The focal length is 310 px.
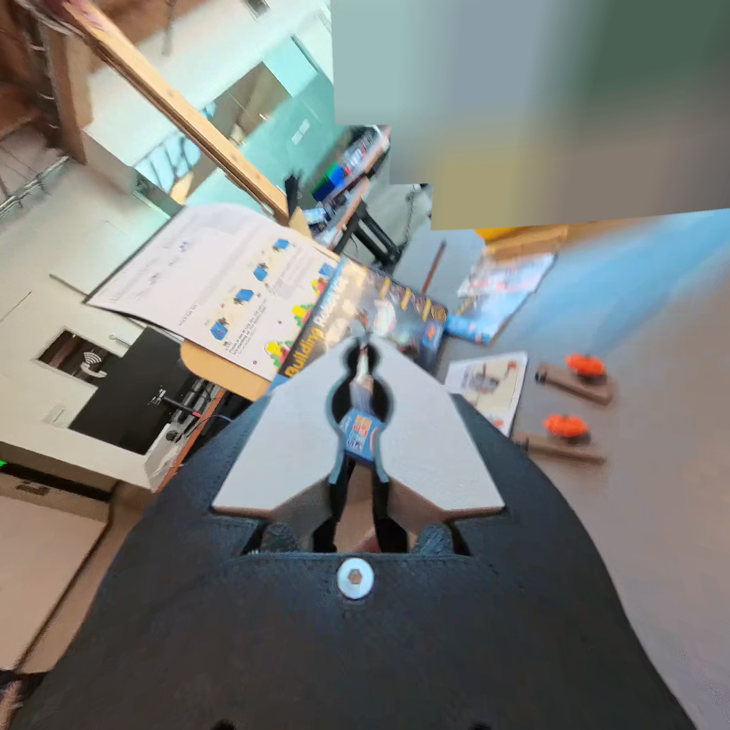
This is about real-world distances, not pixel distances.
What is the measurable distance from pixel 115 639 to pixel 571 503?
0.359 metres

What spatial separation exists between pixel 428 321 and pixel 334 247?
182.9 centimetres

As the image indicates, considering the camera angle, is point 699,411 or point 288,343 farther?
point 288,343

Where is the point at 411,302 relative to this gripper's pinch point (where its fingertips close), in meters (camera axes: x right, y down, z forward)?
(0.084, -0.098, 0.396)

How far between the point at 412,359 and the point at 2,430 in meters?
4.605

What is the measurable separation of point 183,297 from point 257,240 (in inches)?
6.70

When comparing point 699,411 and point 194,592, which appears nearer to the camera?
point 194,592

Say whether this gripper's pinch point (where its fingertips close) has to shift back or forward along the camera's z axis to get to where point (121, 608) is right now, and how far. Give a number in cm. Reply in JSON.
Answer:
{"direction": "back", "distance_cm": 10.3}

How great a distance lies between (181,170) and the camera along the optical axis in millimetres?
3806

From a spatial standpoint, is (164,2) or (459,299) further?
(164,2)

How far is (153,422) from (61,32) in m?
3.104

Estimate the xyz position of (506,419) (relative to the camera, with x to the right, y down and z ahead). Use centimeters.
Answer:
(17.9, 6.9, 38.7)

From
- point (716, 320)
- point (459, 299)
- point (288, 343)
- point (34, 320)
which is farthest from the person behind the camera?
point (34, 320)

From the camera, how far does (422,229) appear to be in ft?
3.096

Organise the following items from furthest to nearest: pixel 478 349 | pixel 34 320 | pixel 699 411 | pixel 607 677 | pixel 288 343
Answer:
pixel 34 320, pixel 288 343, pixel 478 349, pixel 699 411, pixel 607 677

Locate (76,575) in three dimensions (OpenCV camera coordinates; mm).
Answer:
(-4484, 3268, 4756)

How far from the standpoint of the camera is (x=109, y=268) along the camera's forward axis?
371.9cm

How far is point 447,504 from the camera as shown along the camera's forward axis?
2.55 inches

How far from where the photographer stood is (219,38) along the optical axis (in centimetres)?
417.7

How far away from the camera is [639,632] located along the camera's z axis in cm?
22.6

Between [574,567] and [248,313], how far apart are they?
541 millimetres

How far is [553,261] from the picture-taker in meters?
0.487

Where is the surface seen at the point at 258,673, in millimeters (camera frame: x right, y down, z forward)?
(-14, 41, 41)

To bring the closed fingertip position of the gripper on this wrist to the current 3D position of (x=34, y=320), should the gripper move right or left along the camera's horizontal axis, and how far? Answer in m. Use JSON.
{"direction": "left", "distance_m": 3.556}

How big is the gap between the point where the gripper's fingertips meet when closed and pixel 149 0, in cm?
612.2

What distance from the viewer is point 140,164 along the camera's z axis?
140.33 inches

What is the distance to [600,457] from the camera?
11.57 inches
